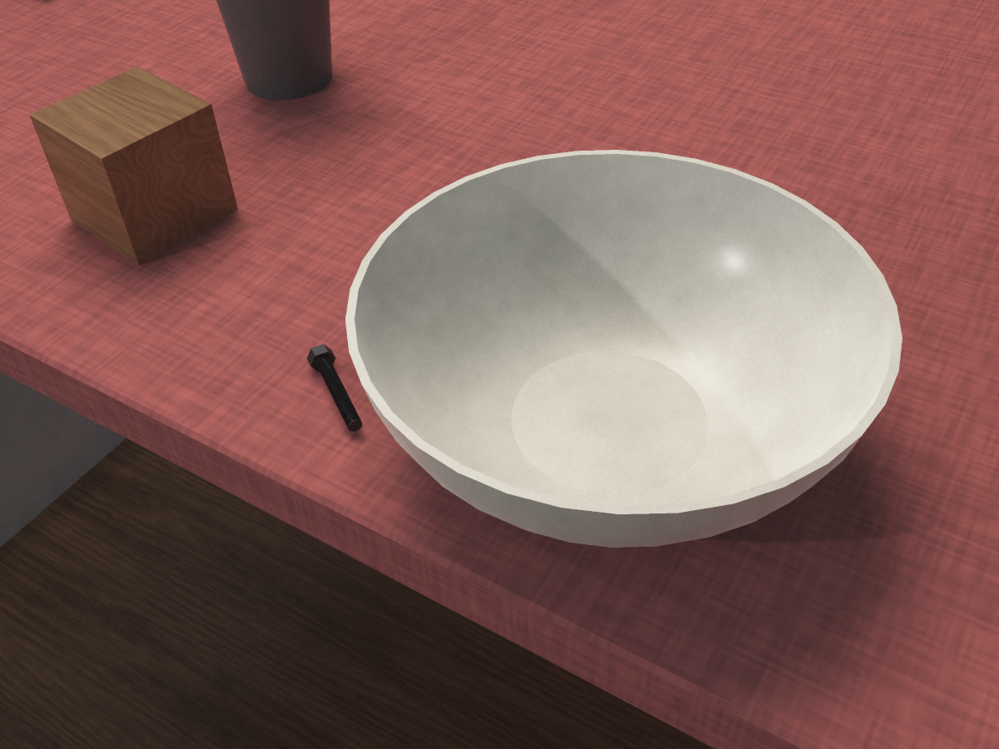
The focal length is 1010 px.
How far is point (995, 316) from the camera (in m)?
0.426
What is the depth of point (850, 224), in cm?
47.4
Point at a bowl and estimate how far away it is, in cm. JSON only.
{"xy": [623, 344], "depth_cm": 41.3}
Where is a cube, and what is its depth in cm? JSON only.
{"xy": [137, 162], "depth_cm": 44.0}
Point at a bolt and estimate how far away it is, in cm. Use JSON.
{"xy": [335, 384], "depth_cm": 39.7}
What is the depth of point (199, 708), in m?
1.034
